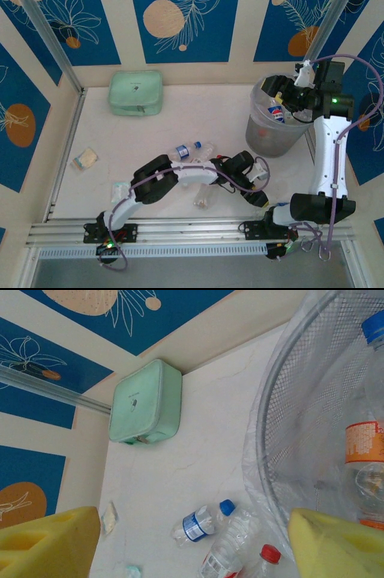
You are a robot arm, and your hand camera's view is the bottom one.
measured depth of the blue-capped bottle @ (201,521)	48 centimeters
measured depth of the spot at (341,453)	27 centimeters
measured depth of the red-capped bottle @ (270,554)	38 centimeters
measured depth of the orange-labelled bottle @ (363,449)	23 centimeters
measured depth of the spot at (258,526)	42 centimeters
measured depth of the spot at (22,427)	80 centimeters
